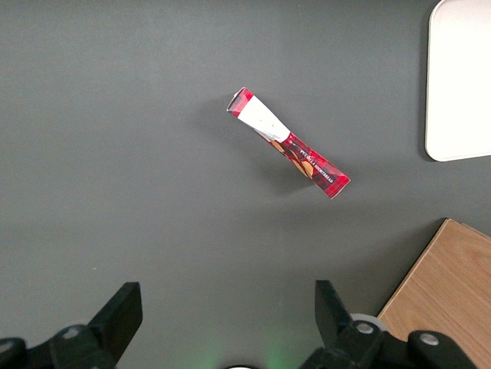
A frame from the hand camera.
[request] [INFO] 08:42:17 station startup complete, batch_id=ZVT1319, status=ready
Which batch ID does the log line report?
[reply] The log line reports batch ID ZVT1319.
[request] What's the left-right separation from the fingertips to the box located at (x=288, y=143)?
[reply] 72 mm to the right
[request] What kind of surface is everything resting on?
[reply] A plain grey surface
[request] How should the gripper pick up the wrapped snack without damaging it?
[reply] Grip it gently across its narrow middle so the contents don't get crushed.
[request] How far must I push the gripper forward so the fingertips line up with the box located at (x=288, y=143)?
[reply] 276 mm
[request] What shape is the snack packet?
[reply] Long, narrow rectangle
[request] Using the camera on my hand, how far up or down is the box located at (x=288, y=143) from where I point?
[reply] 72 mm up
